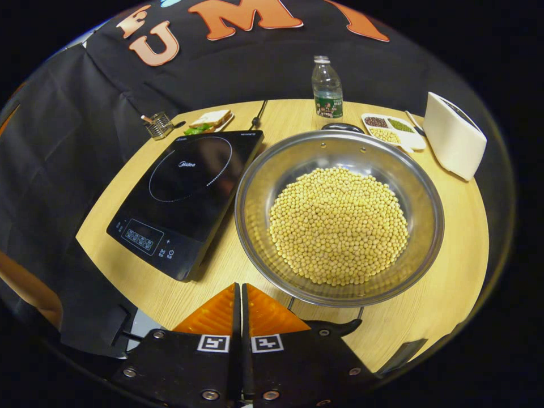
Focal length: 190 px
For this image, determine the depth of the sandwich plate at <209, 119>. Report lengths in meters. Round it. 0.47 m
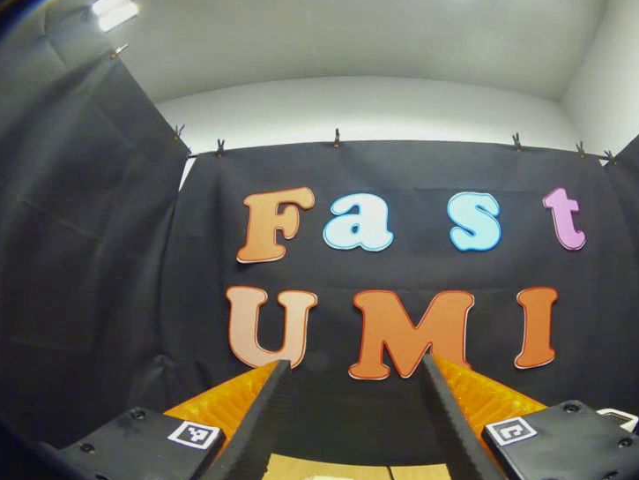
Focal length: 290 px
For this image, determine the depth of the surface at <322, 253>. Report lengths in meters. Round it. 0.63 m
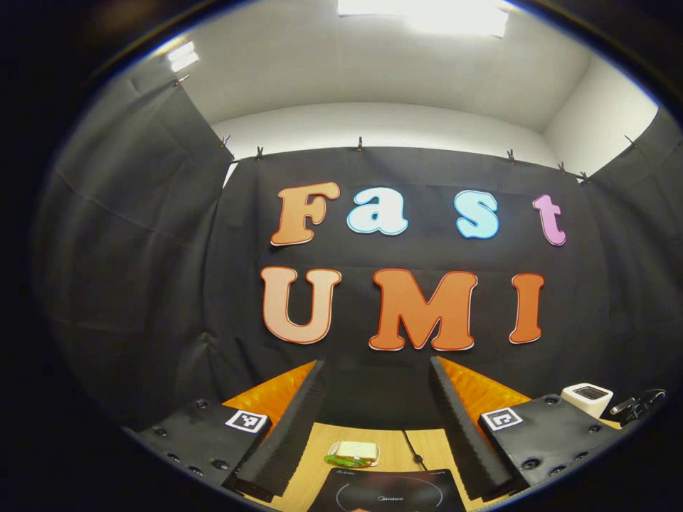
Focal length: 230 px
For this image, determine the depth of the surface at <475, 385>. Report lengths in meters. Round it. 0.09 m
